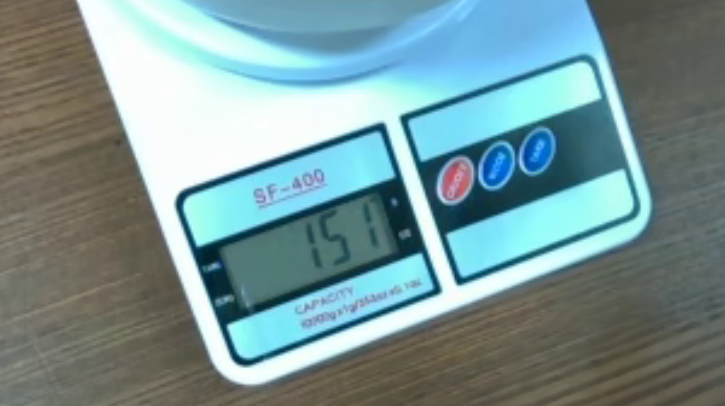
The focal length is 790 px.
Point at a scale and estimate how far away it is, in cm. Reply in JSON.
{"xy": [392, 167], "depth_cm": 24.2}
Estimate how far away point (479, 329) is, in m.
0.264
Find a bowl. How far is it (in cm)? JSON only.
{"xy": [276, 1], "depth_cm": 17.1}
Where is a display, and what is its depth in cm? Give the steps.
Position in the image: (334, 240)
Endpoints: (232, 280), (388, 220)
Span in the image = sqrt((388 - 232)**2 + (280 - 220)**2) = 167 px
Real span ~ 5.1 cm
Distance from the camera = focal length * real span / span in the image = 790 * 5.1 / 167 = 24.1 cm
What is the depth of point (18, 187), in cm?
24.6
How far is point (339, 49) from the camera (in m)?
0.223
